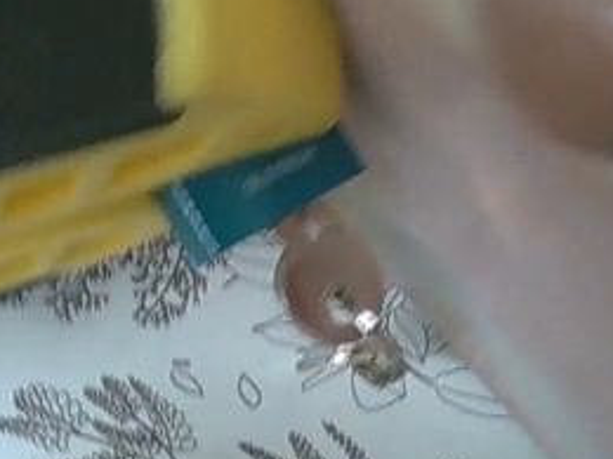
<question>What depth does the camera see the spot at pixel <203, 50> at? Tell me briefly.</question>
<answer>Estimated at 8.0 centimetres.</answer>
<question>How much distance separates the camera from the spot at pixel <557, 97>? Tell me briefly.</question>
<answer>Approximately 8.5 centimetres.</answer>
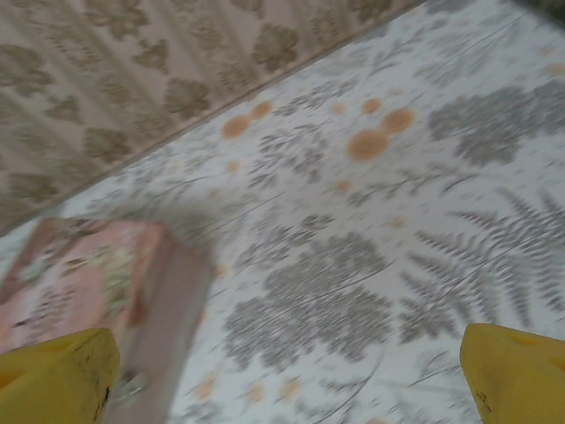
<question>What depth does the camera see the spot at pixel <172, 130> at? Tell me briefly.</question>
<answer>Estimated at 50.2 centimetres.</answer>
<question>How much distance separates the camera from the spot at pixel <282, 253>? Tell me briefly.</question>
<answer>Approximately 32.3 centimetres.</answer>
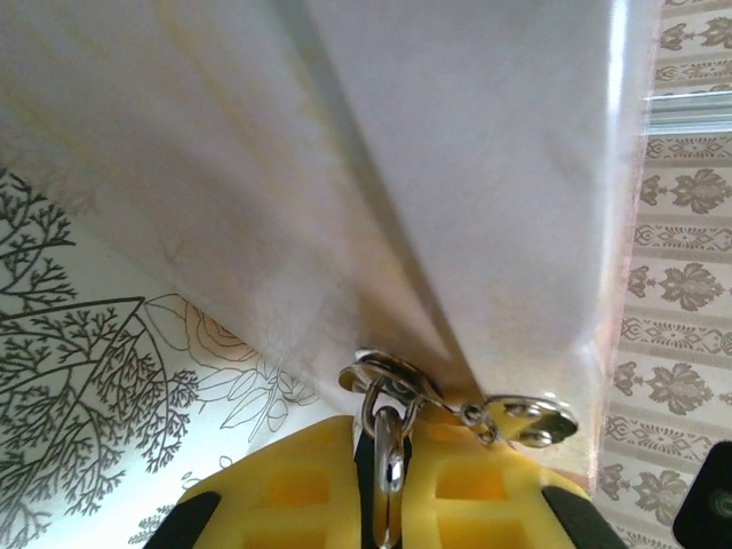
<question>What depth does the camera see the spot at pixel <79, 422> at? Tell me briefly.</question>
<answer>Estimated at 8.4 centimetres.</answer>
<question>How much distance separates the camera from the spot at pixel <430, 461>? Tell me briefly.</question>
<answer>Approximately 7.1 centimetres.</answer>
